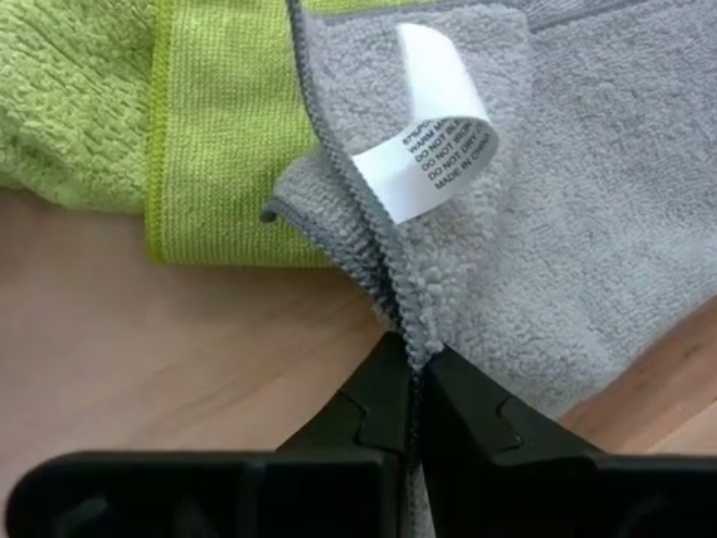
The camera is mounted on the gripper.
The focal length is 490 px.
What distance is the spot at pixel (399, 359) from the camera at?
8.9 cm
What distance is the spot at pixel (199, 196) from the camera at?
15.5 cm
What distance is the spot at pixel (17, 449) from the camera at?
16.6 cm
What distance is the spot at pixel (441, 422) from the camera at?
7.6 cm
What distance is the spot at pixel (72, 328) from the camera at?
17.2 cm
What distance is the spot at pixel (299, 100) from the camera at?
16.4 cm
